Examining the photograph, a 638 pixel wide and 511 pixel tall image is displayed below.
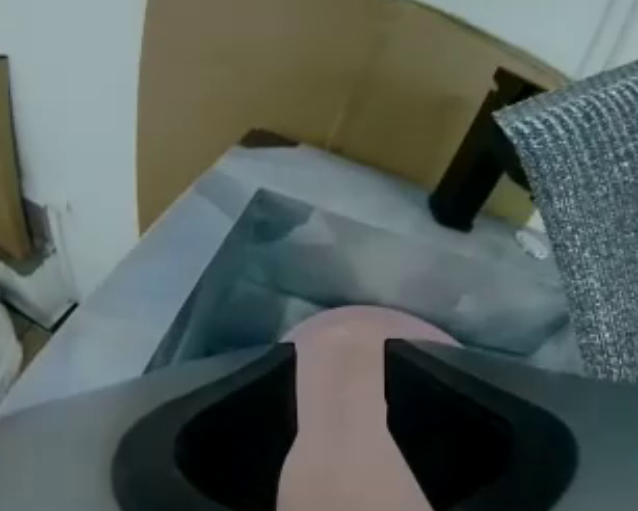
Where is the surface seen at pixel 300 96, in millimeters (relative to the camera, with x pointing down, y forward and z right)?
(-185, 335, -24)

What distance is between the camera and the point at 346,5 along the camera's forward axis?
267 mm

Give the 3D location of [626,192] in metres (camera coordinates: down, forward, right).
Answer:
(-0.018, 0.085, 0.114)

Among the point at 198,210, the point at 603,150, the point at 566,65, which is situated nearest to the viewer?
the point at 603,150

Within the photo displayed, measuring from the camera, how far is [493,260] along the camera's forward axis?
0.29m

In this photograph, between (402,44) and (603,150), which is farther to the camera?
(402,44)

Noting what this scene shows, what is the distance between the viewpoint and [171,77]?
13.35 inches

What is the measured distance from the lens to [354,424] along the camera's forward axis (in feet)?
0.88

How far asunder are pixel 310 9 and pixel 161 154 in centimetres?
28.3

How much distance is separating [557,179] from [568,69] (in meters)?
0.35

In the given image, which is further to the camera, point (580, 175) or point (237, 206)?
point (237, 206)

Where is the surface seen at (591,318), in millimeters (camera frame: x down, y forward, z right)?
(31, 105, 110)

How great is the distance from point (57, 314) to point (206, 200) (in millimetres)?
728

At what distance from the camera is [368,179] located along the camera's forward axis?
0.34 metres

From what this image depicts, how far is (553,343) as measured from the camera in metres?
0.35

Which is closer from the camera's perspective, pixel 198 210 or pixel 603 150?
pixel 603 150

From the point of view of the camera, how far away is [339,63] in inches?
12.07

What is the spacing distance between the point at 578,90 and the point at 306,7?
30.1cm

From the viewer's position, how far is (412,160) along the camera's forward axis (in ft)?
1.20

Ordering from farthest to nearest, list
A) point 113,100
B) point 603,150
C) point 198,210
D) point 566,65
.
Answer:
point 113,100, point 566,65, point 198,210, point 603,150

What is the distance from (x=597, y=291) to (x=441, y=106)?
0.958 ft

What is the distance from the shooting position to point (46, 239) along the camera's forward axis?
56.5cm

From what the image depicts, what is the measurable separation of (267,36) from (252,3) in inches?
1.67
